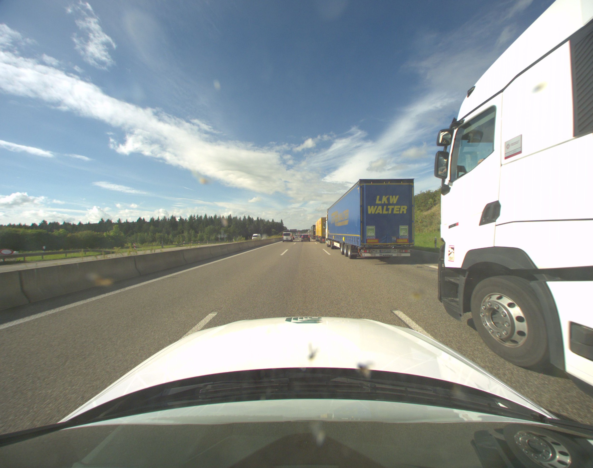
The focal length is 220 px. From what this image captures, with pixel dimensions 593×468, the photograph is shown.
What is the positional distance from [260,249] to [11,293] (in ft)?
61.5

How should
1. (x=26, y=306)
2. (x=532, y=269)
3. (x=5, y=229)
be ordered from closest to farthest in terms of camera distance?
(x=532, y=269), (x=26, y=306), (x=5, y=229)

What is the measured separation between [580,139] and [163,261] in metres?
12.7

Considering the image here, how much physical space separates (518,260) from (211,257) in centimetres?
1596

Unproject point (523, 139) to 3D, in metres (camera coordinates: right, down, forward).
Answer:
(2.31, -0.95, 2.30)

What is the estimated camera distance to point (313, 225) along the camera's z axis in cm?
6006

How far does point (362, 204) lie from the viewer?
10415 millimetres

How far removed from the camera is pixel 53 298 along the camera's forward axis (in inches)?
229

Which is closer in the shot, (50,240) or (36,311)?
(36,311)

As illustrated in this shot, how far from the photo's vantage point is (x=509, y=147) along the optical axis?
246 cm

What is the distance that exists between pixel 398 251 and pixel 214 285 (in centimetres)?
769

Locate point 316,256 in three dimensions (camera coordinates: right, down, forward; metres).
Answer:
(1.02, 1.59, 14.77)

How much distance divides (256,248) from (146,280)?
17.9 m

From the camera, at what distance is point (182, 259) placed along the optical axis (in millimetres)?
12246

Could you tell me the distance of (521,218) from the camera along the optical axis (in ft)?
7.64

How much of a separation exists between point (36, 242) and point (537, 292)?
181ft

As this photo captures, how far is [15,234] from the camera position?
111 feet

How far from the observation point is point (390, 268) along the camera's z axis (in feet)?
31.2

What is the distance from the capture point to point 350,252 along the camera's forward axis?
13344mm

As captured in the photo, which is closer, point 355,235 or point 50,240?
point 355,235

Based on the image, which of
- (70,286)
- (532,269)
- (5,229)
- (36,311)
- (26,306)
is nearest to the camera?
(532,269)

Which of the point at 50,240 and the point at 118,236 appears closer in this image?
the point at 50,240

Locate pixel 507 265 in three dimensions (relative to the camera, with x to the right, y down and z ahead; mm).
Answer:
(2275, 356, 2441)
